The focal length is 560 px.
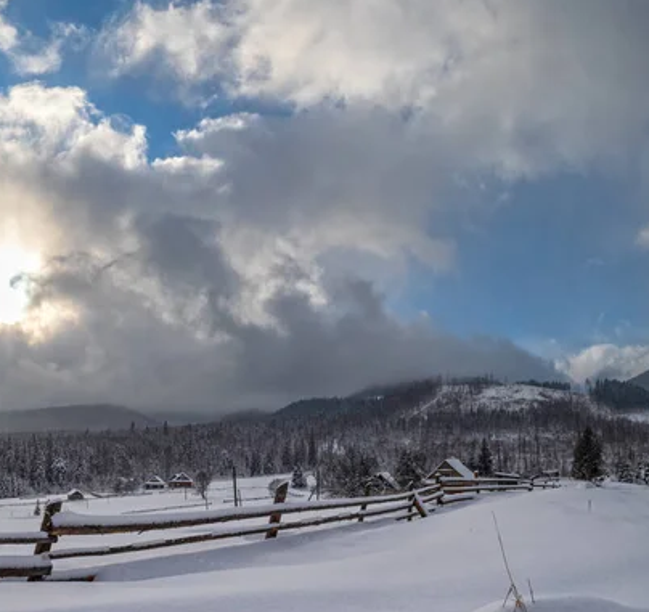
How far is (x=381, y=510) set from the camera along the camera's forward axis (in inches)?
651

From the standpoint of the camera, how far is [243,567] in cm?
938

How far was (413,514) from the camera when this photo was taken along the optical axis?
18614mm

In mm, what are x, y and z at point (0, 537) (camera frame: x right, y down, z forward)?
(-4430, 3178, 7164)

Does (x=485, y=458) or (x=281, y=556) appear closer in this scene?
(x=281, y=556)

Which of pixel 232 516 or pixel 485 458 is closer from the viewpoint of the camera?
pixel 232 516

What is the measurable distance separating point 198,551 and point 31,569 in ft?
12.5

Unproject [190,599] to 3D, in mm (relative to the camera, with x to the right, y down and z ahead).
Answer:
(-1501, 3303, 6040)

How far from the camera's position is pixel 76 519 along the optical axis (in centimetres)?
806

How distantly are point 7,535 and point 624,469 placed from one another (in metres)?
85.6

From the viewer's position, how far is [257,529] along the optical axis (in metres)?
11.0

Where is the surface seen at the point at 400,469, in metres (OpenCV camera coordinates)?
(8.71, 19.13, 65.80)

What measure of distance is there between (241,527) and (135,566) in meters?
2.68

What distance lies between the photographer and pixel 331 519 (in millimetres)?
13943

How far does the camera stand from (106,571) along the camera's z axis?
800cm

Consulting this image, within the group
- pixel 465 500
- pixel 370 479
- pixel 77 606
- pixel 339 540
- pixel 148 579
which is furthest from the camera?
pixel 370 479

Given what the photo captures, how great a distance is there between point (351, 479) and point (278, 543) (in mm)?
59425

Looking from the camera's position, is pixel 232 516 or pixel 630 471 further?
pixel 630 471

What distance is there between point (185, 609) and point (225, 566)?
3906 mm

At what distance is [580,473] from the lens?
65763 mm

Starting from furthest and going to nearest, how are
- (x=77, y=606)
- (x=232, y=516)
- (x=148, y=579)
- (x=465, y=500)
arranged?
(x=465, y=500) → (x=232, y=516) → (x=148, y=579) → (x=77, y=606)

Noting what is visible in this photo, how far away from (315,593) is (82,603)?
2.69 m

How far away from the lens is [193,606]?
588 centimetres
